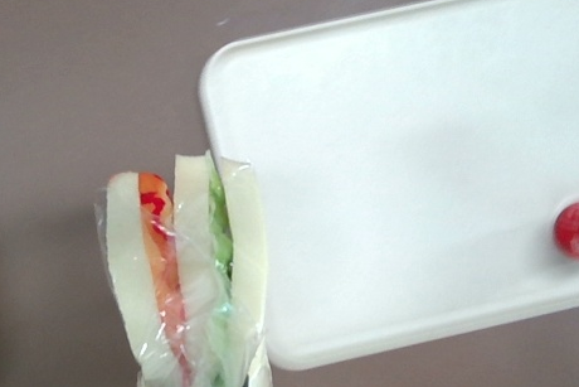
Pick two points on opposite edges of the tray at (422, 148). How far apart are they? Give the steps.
Real size ≈ 27.4 cm
Opposite edges: (430, 1), (499, 324)
Apparent size = √((499 - 430)² + (324 - 1)²) = 330 px
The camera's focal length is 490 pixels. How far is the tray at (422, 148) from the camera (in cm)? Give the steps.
Distance from the camera = focal length · real size / apparent size = 490 · 27.4 / 330 = 40.7 cm
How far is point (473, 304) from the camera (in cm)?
42.1
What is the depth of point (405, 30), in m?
0.370
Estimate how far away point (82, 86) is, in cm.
36.5
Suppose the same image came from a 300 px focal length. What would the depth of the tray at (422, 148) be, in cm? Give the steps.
Distance from the camera = focal length · real size / apparent size = 300 · 27.4 / 330 = 24.9 cm
